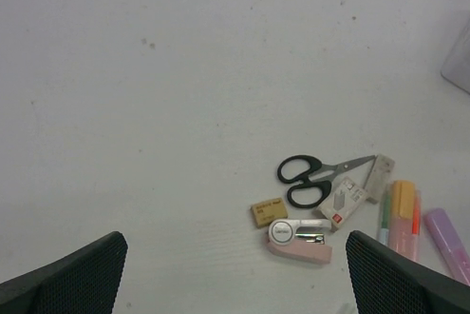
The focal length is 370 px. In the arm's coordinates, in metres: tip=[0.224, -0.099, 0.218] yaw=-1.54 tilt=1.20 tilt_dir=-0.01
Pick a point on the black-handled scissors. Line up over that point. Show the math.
Black-handled scissors: at (323, 183)
Going straight down, the gripper lands at: (215, 303)
Error right in the image ≈ 0.110 m
Error up in the image ≈ 0.123 m
Image right, in the arm's axes = (cos(yaw), sin(yaw)) = (cos(-1.54), sin(-1.54)) = (0.031, -1.000)
Image up, in the arm's axes = (-sin(yaw), cos(yaw)) = (1.000, 0.031)
Move = error right * image right + error up * image up = 0.110 * (0.031, -1.000) + 0.123 * (1.000, 0.031) = (0.126, -0.106) m
New position = tip + move = (0.224, -0.099) + (0.126, -0.106) = (0.350, -0.205) m
Length of the move = sqrt(0.126^2 + (-0.106)^2) = 0.165 m
Lined up already (within 0.02 m)? 0.165 >= 0.02, so no
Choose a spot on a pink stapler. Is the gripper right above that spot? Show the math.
Pink stapler: at (287, 243)
Going straight down, the gripper lands at: (215, 303)
Error right in the image ≈ 0.064 m
Error up in the image ≈ 0.052 m
Image right, in the arm's axes = (cos(yaw), sin(yaw)) = (cos(-1.54), sin(-1.54)) = (0.031, -1.000)
Image up, in the arm's axes = (-sin(yaw), cos(yaw)) = (1.000, 0.031)
Move = error right * image right + error up * image up = 0.064 * (0.031, -1.000) + 0.052 * (1.000, 0.031) = (0.054, -0.062) m
New position = tip + move = (0.224, -0.099) + (0.054, -0.062) = (0.278, -0.161) m
Length of the move = sqrt(0.054^2 + (-0.062)^2) = 0.082 m
Lined up (within 0.02 m)? 0.082 >= 0.02, so no
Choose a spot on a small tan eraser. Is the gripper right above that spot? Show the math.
Small tan eraser: at (266, 211)
Going straight down, the gripper lands at: (215, 303)
Error right in the image ≈ 0.047 m
Error up in the image ≈ 0.087 m
Image right, in the arm's axes = (cos(yaw), sin(yaw)) = (cos(-1.54), sin(-1.54)) = (0.031, -1.000)
Image up, in the arm's axes = (-sin(yaw), cos(yaw)) = (1.000, 0.031)
Move = error right * image right + error up * image up = 0.047 * (0.031, -1.000) + 0.087 * (1.000, 0.031) = (0.088, -0.044) m
New position = tip + move = (0.224, -0.099) + (0.088, -0.044) = (0.312, -0.143) m
Length of the move = sqrt(0.088^2 + (-0.044)^2) = 0.098 m
Lined up (within 0.02 m)? 0.098 >= 0.02, so no
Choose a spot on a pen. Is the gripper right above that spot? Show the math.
Pen: at (461, 268)
Going straight down, the gripper lands at: (215, 303)
Error right in the image ≈ 0.248 m
Error up in the image ≈ 0.033 m
Image right, in the arm's axes = (cos(yaw), sin(yaw)) = (cos(-1.54), sin(-1.54)) = (0.031, -1.000)
Image up, in the arm's axes = (-sin(yaw), cos(yaw)) = (1.000, 0.031)
Move = error right * image right + error up * image up = 0.248 * (0.031, -1.000) + 0.033 * (1.000, 0.031) = (0.041, -0.247) m
New position = tip + move = (0.224, -0.099) + (0.041, -0.247) = (0.265, -0.346) m
Length of the move = sqrt(0.041^2 + (-0.247)^2) = 0.250 m
Lined up (within 0.02 m)? 0.250 >= 0.02, so no
